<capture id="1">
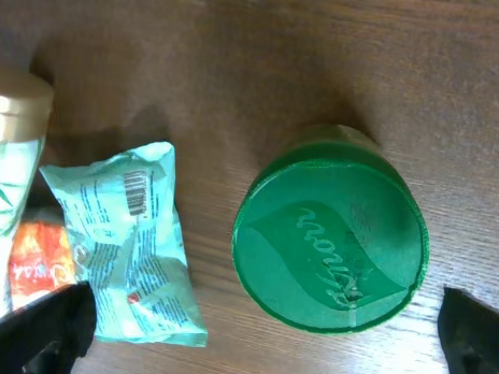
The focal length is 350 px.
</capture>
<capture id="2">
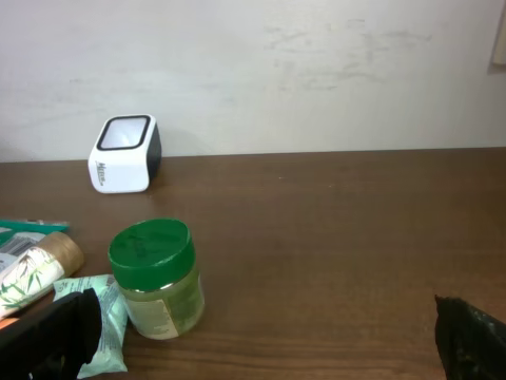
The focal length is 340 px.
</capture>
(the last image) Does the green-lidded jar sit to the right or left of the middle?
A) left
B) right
A) left
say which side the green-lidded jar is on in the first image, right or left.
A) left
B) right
B) right
